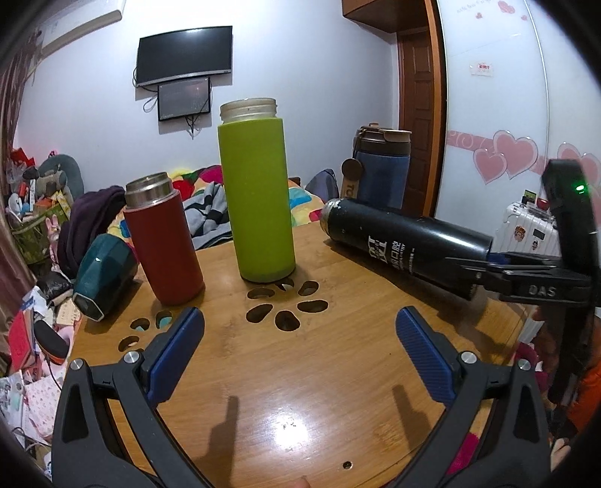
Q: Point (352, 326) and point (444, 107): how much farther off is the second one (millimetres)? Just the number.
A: 879
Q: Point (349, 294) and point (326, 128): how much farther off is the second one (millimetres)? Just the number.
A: 1688
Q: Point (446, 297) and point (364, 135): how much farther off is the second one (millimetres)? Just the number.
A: 71
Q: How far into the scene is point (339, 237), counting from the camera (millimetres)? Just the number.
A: 279
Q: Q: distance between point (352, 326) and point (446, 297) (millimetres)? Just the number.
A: 109
